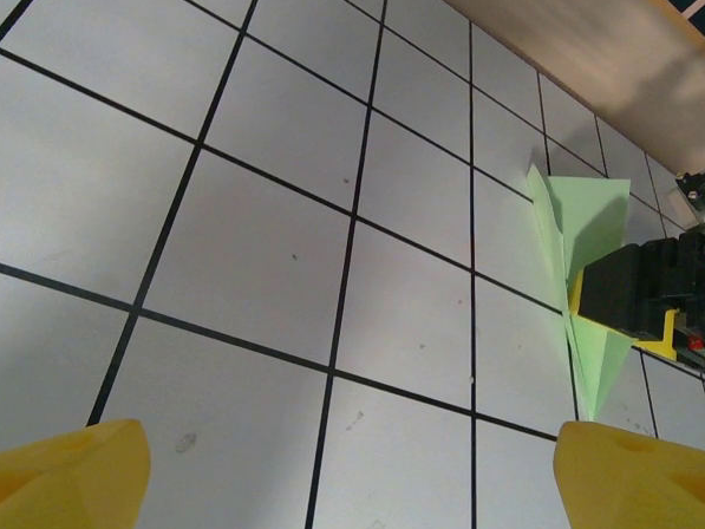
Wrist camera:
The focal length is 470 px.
Report the depth value at the spot at (14,189). Report lengths in centimeters. Just the number.
=> 19.4
Give an estimate of the distance between the spot at (650,144) and the spot at (14,189). Report lengths in centimeters. Just the number.
=> 70.7
At what distance from the camera does the spot at (228,77) appear? Report lengths in centimeters. Just the number.
=> 28.2
Camera distance of the spot at (650,144)? Report lengths in centimeters. Just the number.
=> 63.0
